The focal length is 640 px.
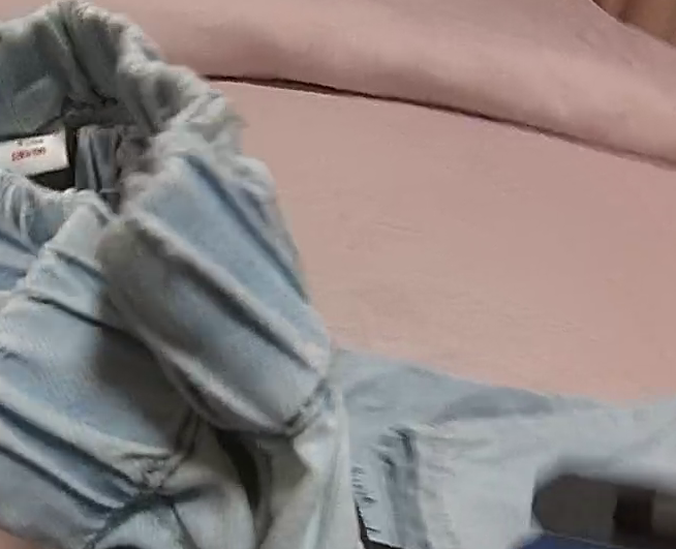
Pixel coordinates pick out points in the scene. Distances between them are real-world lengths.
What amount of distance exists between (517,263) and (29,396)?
35.3 cm

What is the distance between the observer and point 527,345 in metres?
0.329

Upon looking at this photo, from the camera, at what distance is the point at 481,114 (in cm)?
58.1

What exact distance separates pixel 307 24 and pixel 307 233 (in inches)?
9.37

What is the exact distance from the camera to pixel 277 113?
1.582ft

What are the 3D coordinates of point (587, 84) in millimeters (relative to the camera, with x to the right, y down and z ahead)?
(257, -195, 593)

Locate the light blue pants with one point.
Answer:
[120, 322]

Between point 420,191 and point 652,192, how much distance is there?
0.933ft

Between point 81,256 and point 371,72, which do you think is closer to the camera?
point 81,256

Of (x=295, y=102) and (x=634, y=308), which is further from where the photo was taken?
(x=295, y=102)

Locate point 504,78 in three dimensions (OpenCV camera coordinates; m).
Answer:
(0.159, -0.184, 0.563)

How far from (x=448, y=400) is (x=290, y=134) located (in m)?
0.257

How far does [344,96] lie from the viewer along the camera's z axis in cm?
54.3

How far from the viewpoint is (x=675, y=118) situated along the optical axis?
0.629 m

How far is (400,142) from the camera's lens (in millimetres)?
495

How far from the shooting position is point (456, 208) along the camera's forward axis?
43.0 centimetres

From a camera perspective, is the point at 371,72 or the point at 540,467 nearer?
the point at 540,467

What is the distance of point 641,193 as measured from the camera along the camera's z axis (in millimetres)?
553

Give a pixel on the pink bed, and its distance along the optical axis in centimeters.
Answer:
[502,197], 46.2 centimeters
